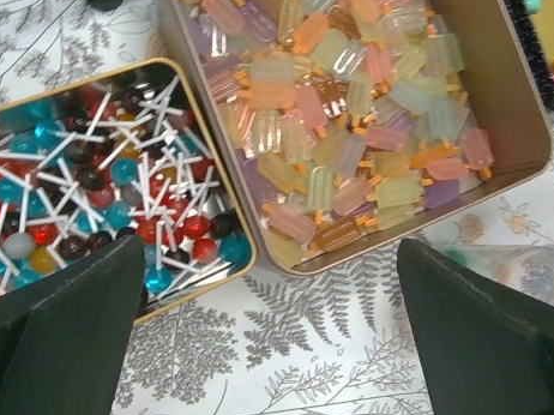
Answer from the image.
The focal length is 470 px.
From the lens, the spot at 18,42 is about 25.7 cm away.
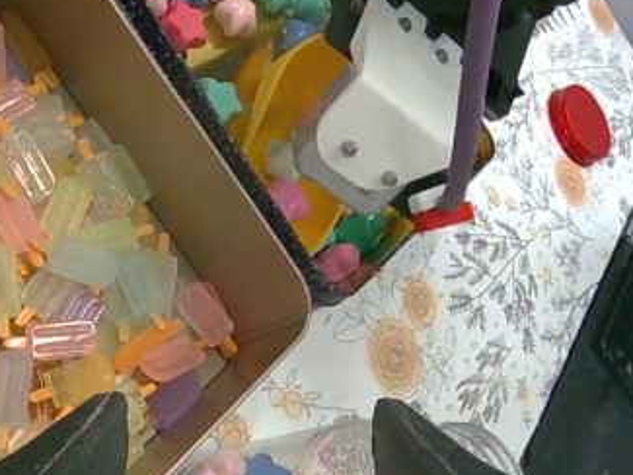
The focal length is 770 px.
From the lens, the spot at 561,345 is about 51.7 cm away.
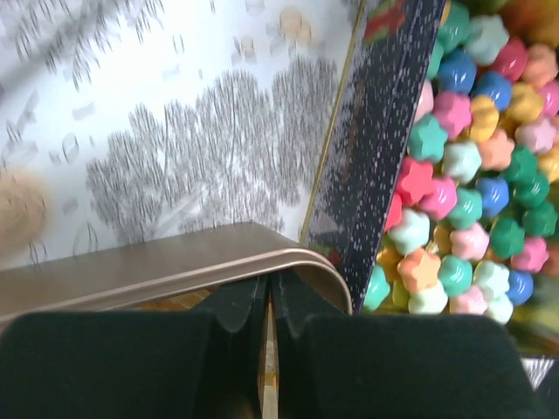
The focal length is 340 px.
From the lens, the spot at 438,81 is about 17.5 cm away.
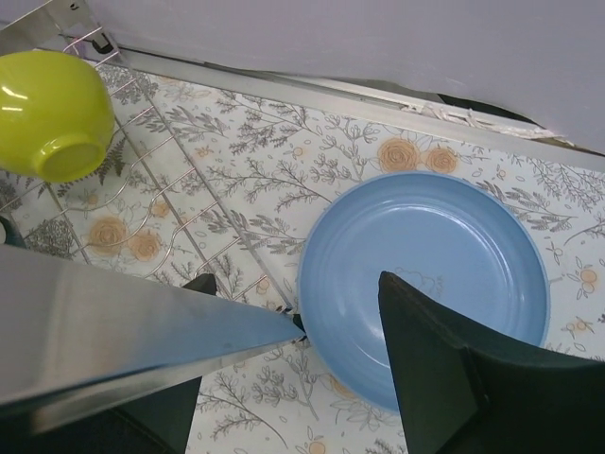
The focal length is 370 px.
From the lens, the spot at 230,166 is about 36.5 cm away.
